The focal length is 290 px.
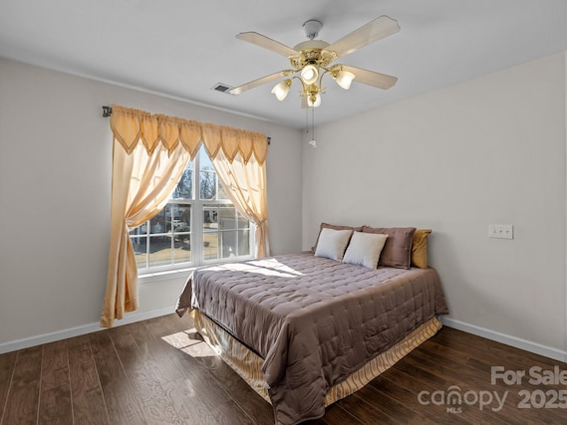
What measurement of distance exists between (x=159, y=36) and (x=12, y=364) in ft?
9.06

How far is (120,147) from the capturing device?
289 cm

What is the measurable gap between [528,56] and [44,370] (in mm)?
4549

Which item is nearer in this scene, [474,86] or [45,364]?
[45,364]

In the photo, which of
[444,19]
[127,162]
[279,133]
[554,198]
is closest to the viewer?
[444,19]

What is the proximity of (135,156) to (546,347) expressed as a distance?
4.14m

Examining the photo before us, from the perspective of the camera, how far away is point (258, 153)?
4042 millimetres

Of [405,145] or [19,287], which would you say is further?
[405,145]

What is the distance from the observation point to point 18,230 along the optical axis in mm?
2446

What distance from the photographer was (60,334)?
2633 mm

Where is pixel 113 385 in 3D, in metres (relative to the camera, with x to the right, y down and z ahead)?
(-1.19, 1.20, 2.00)

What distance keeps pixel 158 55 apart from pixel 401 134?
2.64 meters

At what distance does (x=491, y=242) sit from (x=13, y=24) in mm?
4186

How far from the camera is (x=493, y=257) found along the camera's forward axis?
277cm

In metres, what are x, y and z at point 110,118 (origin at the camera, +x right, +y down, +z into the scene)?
(-1.73, -0.94, 2.87)

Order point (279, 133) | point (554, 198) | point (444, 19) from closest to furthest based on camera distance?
point (444, 19), point (554, 198), point (279, 133)

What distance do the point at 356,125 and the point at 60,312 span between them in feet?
12.7

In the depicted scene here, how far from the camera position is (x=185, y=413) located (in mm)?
1752

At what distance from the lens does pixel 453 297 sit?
3021 mm

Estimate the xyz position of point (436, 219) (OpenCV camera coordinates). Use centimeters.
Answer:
(162, 7, 315)

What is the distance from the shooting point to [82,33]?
206 cm

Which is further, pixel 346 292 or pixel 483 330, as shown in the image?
pixel 483 330

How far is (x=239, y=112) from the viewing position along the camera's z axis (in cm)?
387
